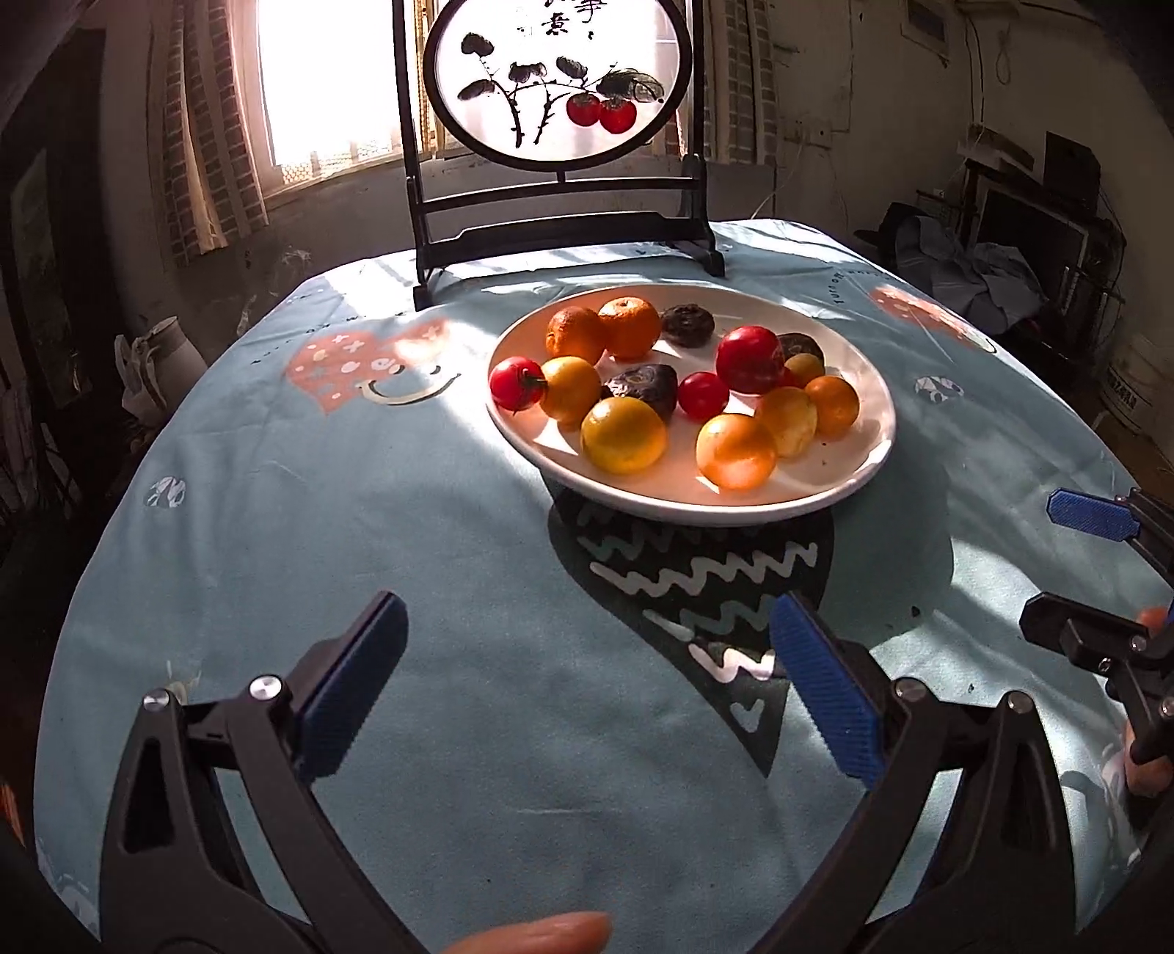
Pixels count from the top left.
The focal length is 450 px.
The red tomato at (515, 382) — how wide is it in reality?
2.8 centimetres.

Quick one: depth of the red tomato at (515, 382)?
22.7 centimetres.

